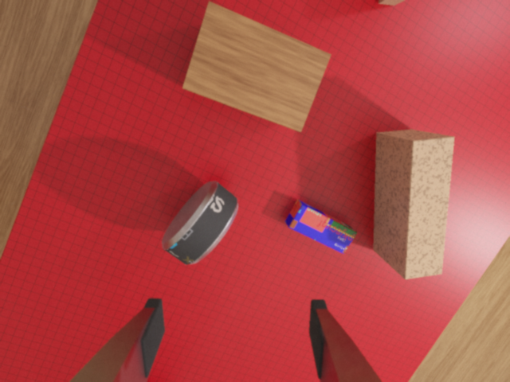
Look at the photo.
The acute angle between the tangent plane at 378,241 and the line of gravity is 0°.
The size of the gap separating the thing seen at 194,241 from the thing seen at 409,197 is 7 inches.
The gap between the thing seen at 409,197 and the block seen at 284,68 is 4 inches.
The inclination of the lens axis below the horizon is 72°.
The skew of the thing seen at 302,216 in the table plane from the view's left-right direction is 29°.
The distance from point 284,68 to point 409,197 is 7 inches.
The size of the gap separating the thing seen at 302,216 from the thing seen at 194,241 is 3 inches.
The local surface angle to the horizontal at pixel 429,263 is 0°.
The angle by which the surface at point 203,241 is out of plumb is 90°.
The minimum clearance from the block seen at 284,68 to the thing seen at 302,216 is 4 inches.
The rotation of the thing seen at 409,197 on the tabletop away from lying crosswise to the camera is 86°.
